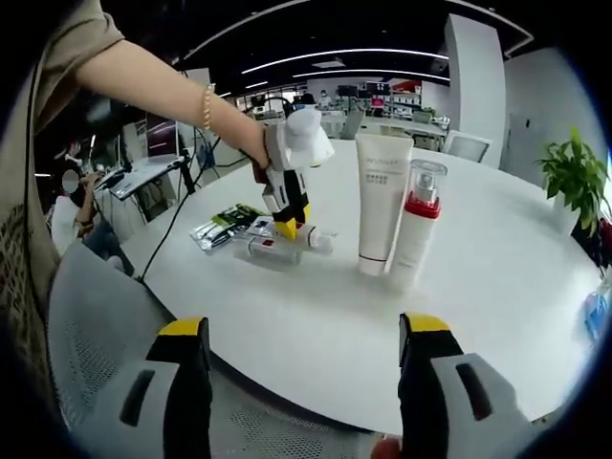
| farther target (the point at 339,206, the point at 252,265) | point at 339,206 |
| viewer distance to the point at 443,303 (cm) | 21 |
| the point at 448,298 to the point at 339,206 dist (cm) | 30 |
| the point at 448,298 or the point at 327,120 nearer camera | point at 448,298 |
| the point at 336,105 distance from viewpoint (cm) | 463 |
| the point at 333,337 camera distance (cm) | 20 |
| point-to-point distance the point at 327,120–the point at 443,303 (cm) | 281 |
